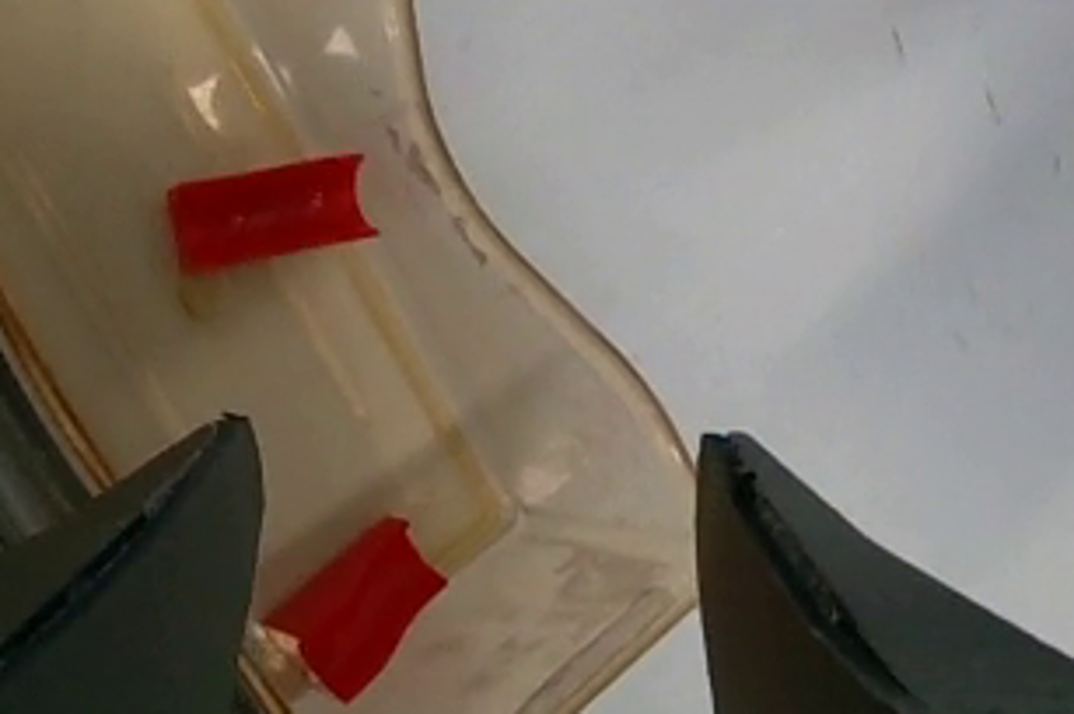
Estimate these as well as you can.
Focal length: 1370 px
(1) Camera-frame coordinates of the red scrap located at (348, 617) (x forward, y left, z up), in centimetres?
Solution: 25.0, 3.3, -5.9
